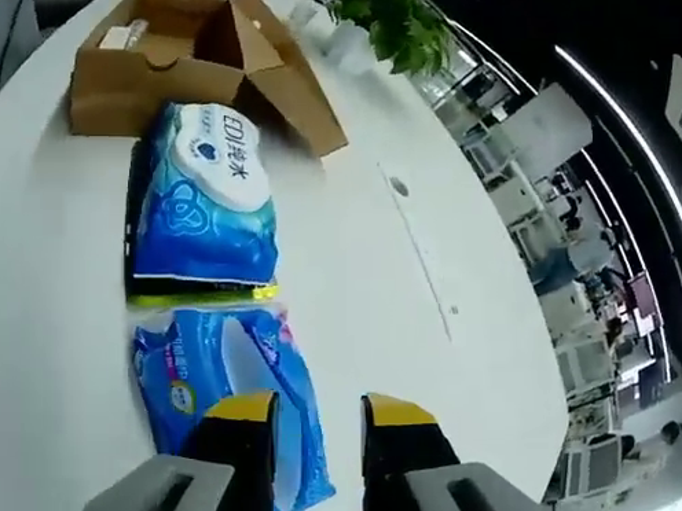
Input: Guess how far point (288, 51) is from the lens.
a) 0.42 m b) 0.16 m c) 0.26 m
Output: a) 0.42 m
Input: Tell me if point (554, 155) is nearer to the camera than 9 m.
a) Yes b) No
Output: a) Yes
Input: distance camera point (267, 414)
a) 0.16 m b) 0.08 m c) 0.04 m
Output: b) 0.08 m
